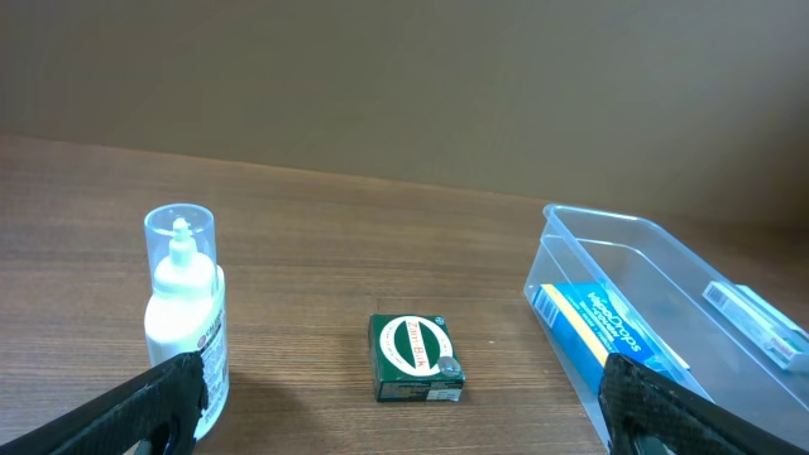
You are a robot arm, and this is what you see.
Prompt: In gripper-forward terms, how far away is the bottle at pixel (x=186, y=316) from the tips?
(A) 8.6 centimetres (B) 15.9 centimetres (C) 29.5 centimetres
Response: (A)

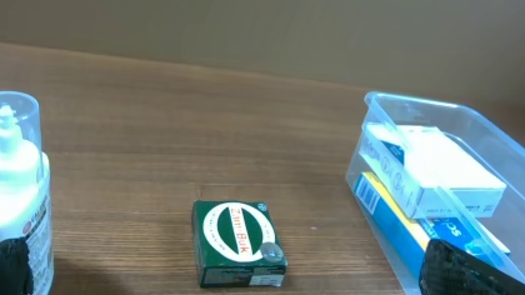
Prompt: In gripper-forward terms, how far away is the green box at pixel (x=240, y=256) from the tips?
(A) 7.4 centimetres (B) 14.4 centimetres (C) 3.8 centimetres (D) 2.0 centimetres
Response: (B)

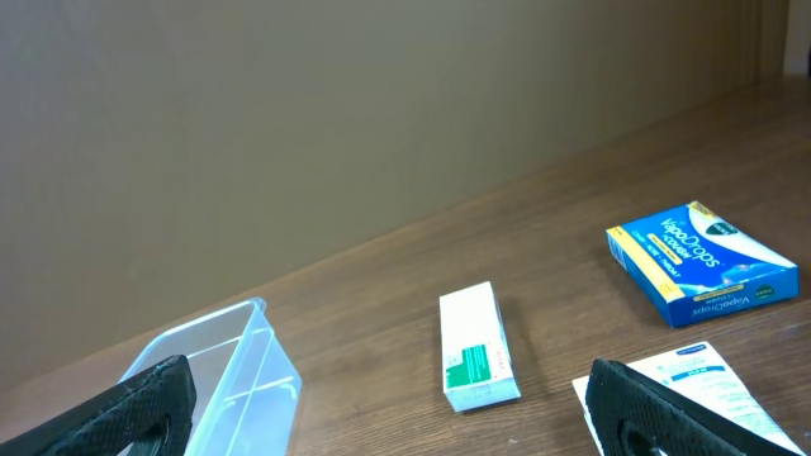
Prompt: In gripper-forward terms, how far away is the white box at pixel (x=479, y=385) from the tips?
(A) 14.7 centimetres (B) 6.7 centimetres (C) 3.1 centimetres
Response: (A)

